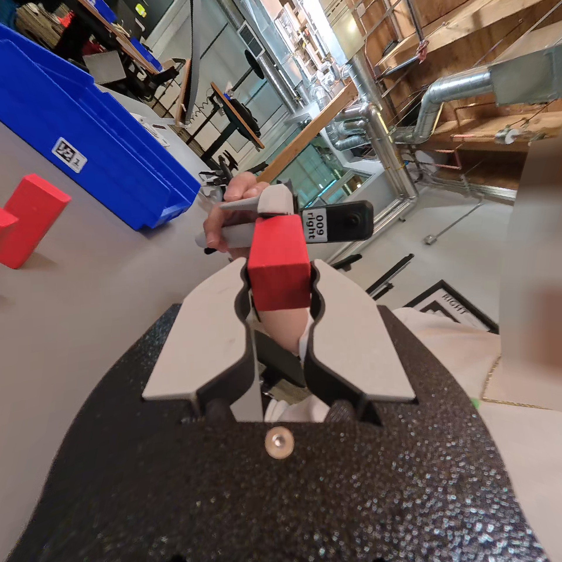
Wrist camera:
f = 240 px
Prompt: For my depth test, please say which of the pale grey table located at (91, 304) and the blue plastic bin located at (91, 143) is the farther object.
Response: The blue plastic bin

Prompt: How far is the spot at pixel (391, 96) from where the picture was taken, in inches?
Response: 135.3 inches

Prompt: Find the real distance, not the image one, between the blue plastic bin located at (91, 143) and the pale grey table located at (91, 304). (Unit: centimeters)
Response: 25.8 centimeters

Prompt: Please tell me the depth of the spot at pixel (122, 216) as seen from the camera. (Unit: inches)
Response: 15.9 inches

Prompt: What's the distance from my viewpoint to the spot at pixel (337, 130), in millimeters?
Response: 4464 millimeters

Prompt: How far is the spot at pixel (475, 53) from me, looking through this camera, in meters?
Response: 2.454 meters

